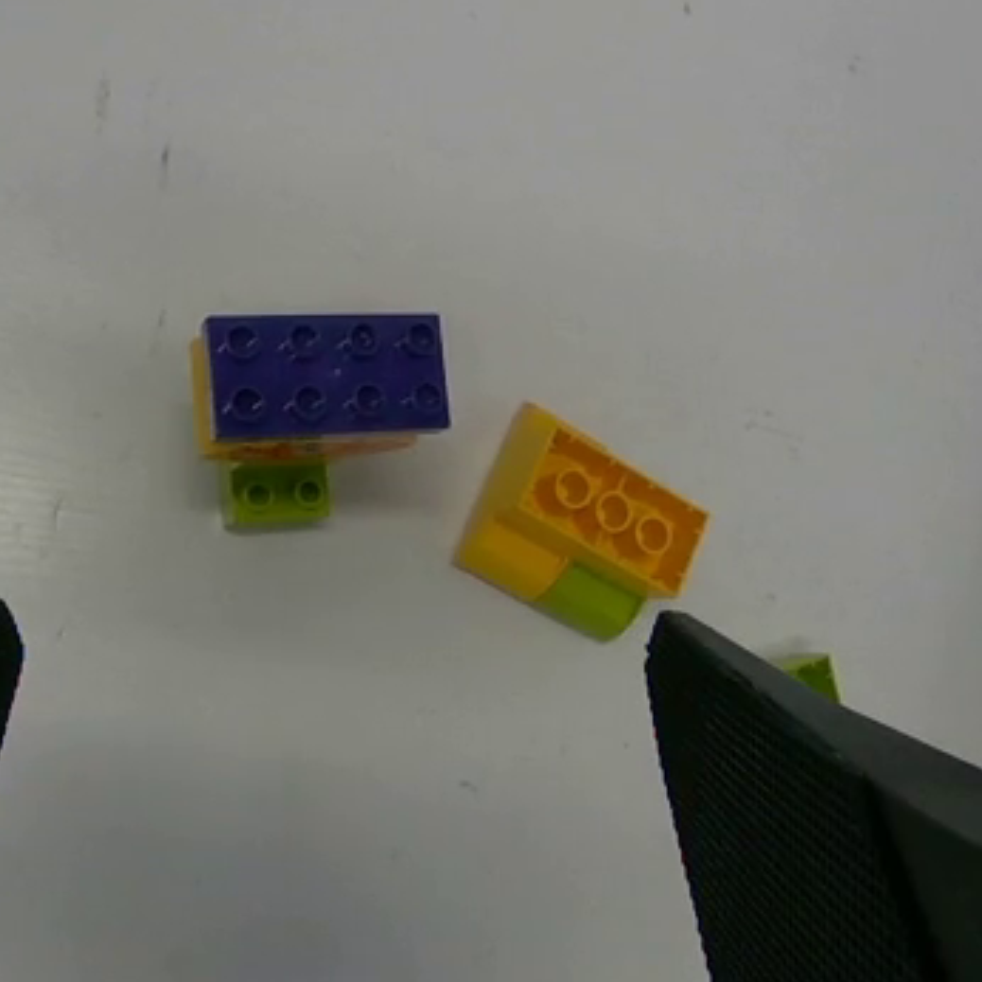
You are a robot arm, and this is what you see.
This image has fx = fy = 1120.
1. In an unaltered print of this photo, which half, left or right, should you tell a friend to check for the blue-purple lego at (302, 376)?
left
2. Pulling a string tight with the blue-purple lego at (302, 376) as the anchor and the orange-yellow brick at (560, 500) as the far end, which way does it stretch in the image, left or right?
right
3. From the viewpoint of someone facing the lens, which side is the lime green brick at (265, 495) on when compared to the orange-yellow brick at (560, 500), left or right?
right
